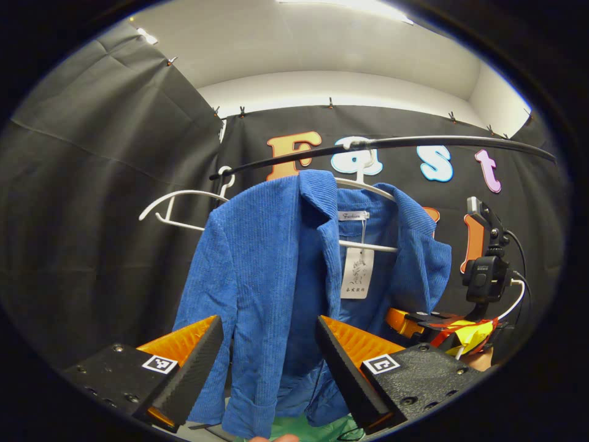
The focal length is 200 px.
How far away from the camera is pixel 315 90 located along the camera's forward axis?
1.396 meters

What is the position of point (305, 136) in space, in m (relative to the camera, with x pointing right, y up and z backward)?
(0.062, 0.449, -0.846)

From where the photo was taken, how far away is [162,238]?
621 mm

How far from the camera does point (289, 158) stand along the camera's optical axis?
13.63 inches

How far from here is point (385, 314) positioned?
24.3cm

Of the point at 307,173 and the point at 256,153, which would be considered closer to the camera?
the point at 307,173

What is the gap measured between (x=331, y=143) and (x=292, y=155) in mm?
566

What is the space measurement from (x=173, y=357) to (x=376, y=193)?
12.64 inches

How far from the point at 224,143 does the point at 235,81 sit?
1.270m

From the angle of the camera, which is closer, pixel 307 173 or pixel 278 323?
pixel 278 323

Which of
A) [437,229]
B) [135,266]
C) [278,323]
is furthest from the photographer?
[437,229]

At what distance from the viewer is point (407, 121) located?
0.757 m

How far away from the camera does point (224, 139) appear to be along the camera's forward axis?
0.967m

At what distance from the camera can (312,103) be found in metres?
0.902

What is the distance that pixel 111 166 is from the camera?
0.360 metres

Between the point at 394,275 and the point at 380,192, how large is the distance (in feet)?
0.463

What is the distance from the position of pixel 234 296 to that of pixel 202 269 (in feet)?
0.189

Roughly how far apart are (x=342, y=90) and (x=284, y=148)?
3.956 ft

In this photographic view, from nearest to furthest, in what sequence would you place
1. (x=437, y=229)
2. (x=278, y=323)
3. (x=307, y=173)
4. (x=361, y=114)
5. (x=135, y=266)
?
(x=278, y=323) → (x=307, y=173) → (x=135, y=266) → (x=437, y=229) → (x=361, y=114)

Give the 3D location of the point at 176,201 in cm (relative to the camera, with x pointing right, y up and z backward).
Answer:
(-47.8, 9.2, -69.2)

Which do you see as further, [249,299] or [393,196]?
[393,196]

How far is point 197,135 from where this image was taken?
2.526ft

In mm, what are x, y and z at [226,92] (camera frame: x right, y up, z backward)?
(-625, 1451, -1454)
